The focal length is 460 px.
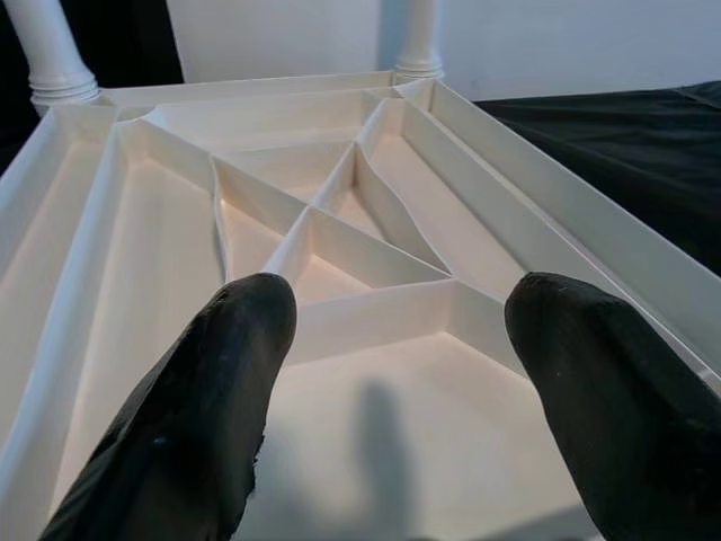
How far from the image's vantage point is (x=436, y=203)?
0.955ft

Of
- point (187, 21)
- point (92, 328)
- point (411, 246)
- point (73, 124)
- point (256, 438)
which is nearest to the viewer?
point (256, 438)

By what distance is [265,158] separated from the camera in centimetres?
29.1

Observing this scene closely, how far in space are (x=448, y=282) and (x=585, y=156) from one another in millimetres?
272

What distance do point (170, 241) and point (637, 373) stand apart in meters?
0.22

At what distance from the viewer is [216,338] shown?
0.221 feet

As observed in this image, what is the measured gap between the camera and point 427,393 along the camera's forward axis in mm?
170

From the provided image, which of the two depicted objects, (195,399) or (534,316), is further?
(534,316)

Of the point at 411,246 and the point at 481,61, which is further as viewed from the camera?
the point at 481,61

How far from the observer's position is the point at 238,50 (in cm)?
45.7

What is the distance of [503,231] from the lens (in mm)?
258

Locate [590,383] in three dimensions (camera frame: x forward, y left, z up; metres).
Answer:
(0.072, -0.036, -0.018)

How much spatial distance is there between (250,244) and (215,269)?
29 mm

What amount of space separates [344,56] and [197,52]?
0.15 meters

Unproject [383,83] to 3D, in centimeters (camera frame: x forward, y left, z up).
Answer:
(41.7, -1.7, 16.9)

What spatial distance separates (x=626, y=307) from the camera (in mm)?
72

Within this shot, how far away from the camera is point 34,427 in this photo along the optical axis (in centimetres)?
12.8

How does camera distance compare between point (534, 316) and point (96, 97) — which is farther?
point (96, 97)

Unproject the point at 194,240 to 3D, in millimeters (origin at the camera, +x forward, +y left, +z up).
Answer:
(236, 88, 15)

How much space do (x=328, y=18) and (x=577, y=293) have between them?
46.6 cm

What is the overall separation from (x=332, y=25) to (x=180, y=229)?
0.33 m

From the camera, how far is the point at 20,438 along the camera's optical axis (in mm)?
122

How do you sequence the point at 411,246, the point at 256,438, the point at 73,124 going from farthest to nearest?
the point at 73,124 > the point at 411,246 > the point at 256,438
